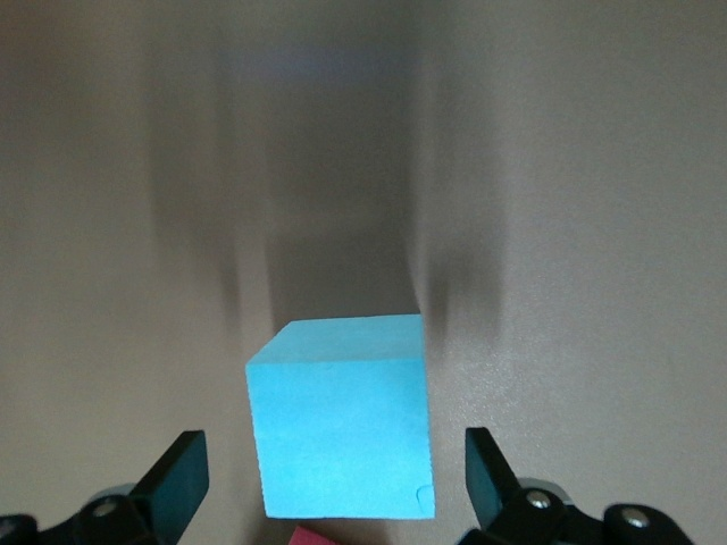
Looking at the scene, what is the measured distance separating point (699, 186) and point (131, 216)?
248 mm

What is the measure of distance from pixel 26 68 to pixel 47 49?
1.4 cm

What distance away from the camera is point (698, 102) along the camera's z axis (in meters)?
0.172

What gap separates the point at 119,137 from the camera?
201mm

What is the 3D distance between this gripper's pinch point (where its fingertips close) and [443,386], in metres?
0.061

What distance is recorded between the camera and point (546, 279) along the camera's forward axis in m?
0.189

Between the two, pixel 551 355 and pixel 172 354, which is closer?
pixel 551 355

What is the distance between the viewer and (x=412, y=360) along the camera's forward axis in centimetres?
14.1

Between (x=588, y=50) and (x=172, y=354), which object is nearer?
(x=588, y=50)

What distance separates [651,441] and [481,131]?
0.157m

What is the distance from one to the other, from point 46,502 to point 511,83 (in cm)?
31.5

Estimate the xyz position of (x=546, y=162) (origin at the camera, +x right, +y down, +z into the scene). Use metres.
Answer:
(0.075, -0.046, 0.182)

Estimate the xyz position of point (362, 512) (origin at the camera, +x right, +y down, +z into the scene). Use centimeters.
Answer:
(-0.1, 8.2, 15.1)

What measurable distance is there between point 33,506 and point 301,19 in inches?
11.30

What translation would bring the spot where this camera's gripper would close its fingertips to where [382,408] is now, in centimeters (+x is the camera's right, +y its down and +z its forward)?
(1.6, -1.6, -2.0)

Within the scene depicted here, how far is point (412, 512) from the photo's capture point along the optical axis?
0.149 meters

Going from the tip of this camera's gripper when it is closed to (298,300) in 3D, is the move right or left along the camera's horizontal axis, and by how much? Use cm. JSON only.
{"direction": "left", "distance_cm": 2.1}

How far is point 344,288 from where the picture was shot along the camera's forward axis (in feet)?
0.656

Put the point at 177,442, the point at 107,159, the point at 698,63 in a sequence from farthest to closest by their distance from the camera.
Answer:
the point at 107,159 → the point at 698,63 → the point at 177,442

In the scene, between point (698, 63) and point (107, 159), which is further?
point (107, 159)

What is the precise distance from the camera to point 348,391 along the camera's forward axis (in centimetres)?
14.5

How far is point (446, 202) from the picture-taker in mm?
189

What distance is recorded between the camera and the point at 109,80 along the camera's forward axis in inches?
7.78

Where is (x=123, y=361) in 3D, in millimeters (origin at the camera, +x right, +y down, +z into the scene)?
(-122, 44, 219)

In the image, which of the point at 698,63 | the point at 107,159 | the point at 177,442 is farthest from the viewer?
the point at 107,159

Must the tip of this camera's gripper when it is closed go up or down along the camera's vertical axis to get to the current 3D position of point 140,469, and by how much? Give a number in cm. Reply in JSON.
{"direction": "down", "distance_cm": 4.2}

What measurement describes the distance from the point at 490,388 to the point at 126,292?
17.9 centimetres
